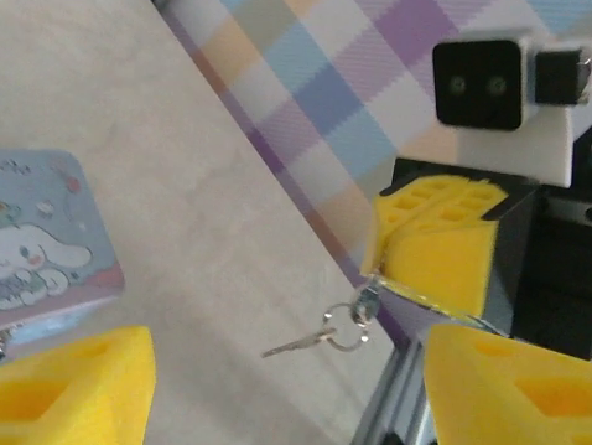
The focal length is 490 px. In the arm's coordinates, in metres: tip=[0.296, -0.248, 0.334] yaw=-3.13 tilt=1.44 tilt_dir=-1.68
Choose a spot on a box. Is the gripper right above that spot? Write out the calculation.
Box: at (4, 248)
Going straight down, the gripper lands: below the picture
Error right in the picture ≈ -0.035 m
Error up in the picture ≈ 0.169 m
Picture right, in the arm's axes = (cos(yaw), sin(yaw)) = (cos(-3.13), sin(-3.13)) = (-1.000, -0.012)
Picture up, in the arm's axes = (-sin(yaw), cos(yaw)) = (0.012, -1.000)
Move = error right × picture right + error up × picture up = -0.035 × (-1.000, -0.012) + 0.169 × (0.012, -1.000) = (0.037, -0.169) m
New position = tip + move = (0.296, -0.248) + (0.037, -0.169) = (0.333, -0.417) m
Length of the move = √(0.037² + (-0.169)²) = 0.173 m
Lined up (within 0.02 m)? 0.173 ≥ 0.02, so no
